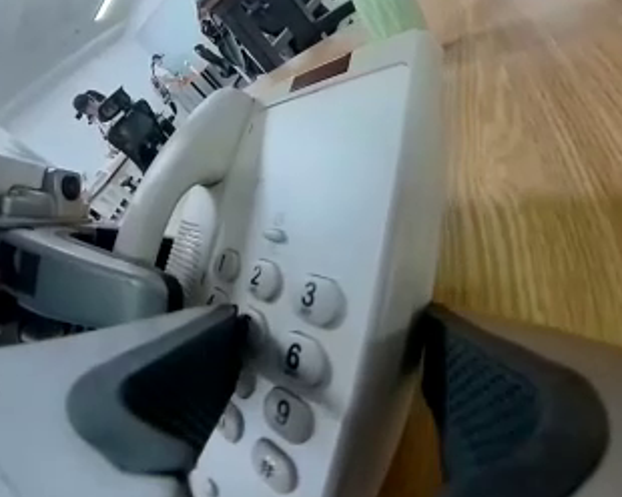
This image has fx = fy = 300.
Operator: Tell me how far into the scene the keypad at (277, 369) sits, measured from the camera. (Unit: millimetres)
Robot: 97 mm.
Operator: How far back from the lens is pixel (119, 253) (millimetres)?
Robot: 133 mm.
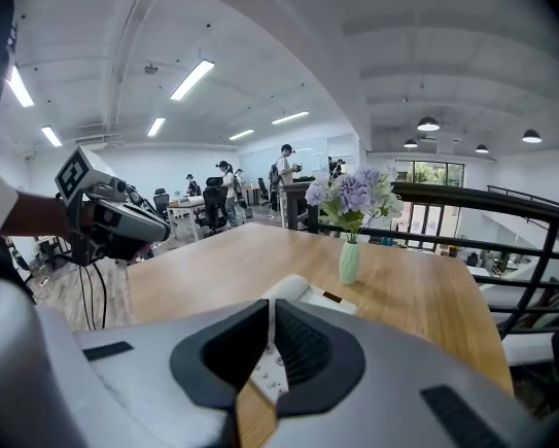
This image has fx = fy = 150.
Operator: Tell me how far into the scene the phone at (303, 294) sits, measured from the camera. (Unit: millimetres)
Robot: 307 mm.
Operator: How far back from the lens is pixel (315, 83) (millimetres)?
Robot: 3147 mm.
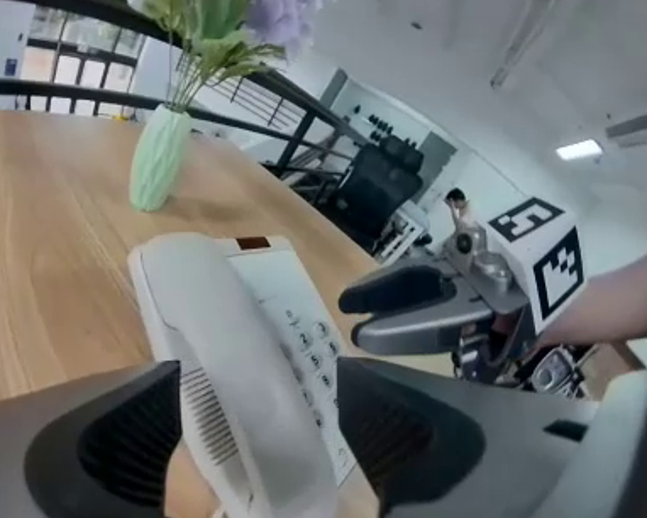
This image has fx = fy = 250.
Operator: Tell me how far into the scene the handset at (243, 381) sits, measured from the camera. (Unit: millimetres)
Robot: 119 mm.
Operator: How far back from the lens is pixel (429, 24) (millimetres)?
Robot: 3473 mm.
